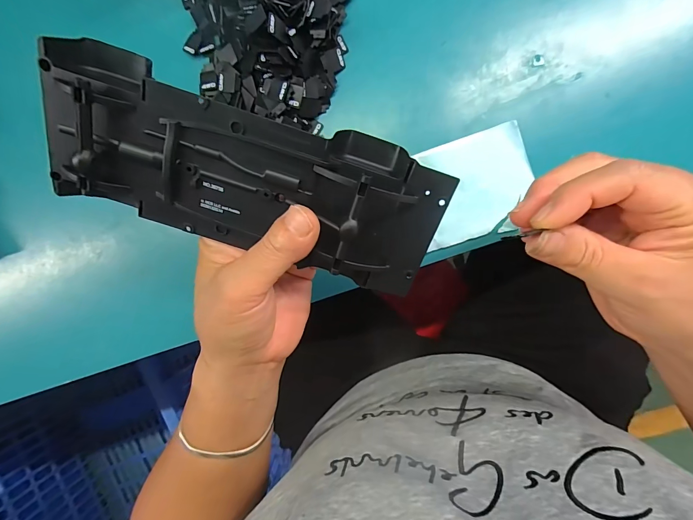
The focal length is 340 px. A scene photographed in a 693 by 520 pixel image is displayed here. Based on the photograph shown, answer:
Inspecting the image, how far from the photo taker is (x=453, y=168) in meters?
0.241

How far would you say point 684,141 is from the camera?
231 millimetres

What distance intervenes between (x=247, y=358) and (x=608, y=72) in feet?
0.978

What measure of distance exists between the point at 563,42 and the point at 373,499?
311 mm

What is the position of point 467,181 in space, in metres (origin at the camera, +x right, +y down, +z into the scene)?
(0.086, -0.055, 0.241)

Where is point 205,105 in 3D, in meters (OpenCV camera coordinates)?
(-0.064, -0.070, 0.154)

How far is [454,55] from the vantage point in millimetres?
241

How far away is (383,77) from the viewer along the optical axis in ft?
0.819

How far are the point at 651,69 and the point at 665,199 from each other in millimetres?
150

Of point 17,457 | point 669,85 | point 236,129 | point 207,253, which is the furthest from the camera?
point 17,457

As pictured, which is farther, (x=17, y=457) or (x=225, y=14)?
(x=17, y=457)

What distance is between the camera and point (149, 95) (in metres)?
0.153

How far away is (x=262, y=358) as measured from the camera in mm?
197

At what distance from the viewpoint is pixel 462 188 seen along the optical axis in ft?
0.795

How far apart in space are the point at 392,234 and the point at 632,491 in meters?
0.172

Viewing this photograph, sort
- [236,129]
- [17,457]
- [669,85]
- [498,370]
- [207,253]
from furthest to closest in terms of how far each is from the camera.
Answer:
[17,457]
[498,370]
[669,85]
[207,253]
[236,129]

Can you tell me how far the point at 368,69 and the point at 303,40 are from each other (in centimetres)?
4.9

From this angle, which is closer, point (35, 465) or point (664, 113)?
point (664, 113)

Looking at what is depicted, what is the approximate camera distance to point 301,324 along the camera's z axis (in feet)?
0.710

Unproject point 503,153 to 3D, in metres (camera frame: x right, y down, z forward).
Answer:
(0.110, -0.074, 0.238)

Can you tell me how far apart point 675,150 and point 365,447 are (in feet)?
0.940

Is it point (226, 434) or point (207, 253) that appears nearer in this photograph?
point (207, 253)

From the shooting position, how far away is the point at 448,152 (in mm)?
241
